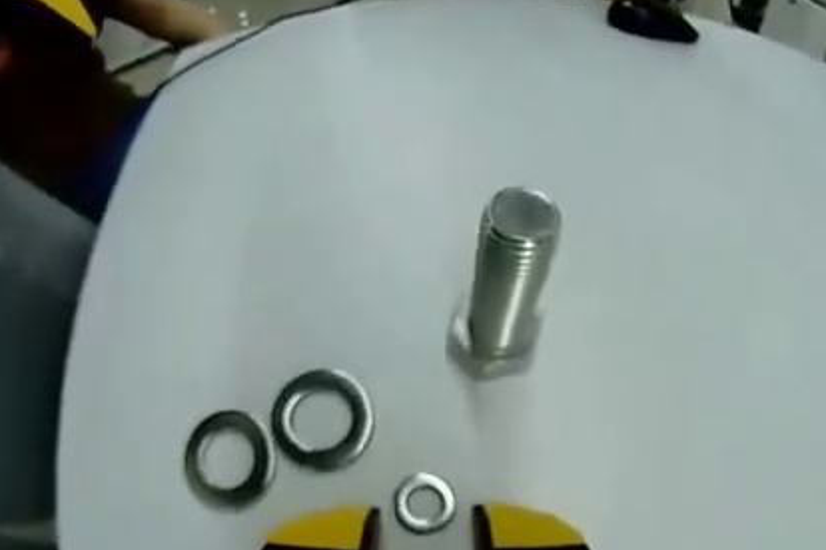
Since the large washers won't move, the small washer must go to the left in the image to meet it.
The vertical direction in the picture that takes the bolt to the large washers is down.
Left/right direction to push the bolt to the large washers: left.
The small washer is the target; the vertical direction the bolt needs to travel in the image is down.
